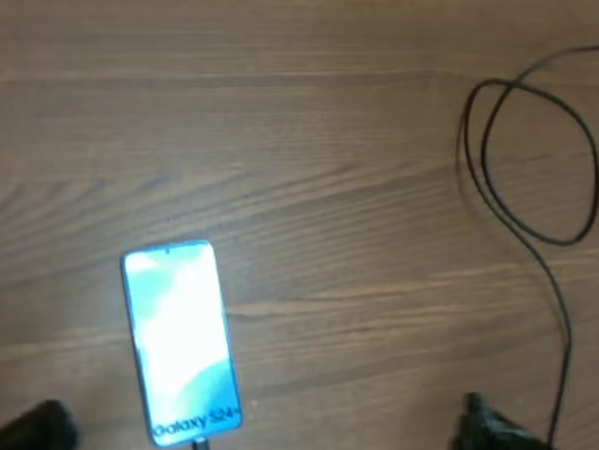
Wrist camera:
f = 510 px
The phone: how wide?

0.076 m

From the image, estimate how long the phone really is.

0.158 m

